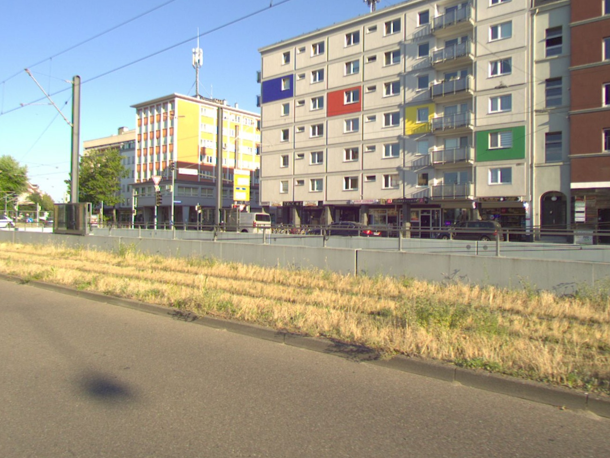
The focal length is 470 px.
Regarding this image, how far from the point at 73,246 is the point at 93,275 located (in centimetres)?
761

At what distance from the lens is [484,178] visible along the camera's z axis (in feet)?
123

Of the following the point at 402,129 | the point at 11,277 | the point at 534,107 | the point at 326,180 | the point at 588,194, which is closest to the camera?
the point at 11,277

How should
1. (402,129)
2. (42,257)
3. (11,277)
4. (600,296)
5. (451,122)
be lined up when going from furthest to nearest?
(402,129), (451,122), (42,257), (11,277), (600,296)

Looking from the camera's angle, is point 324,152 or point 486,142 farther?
point 324,152

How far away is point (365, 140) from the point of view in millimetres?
44624

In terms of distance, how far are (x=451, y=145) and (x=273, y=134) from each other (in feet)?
67.3

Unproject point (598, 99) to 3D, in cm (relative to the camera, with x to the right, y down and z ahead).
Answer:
(2043, -876, 3255)

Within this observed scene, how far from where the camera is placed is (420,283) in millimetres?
9346

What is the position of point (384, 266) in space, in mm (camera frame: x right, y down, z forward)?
(1679, 763, 10041)

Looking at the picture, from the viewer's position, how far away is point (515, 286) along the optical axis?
8.41 meters

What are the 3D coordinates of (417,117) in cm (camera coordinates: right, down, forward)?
(1003, -965, 4136)

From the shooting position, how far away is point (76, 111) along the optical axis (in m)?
19.2

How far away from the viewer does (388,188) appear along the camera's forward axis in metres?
43.3

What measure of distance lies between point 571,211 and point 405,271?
29.5 meters

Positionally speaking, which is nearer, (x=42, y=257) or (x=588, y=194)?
(x=42, y=257)

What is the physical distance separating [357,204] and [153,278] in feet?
118

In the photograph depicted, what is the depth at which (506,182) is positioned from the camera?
40.8 m

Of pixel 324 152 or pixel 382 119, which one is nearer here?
pixel 382 119

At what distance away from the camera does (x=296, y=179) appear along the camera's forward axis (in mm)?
50305

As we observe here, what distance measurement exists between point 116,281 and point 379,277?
548 cm

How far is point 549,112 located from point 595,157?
456cm

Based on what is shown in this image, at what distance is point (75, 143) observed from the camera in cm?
1936
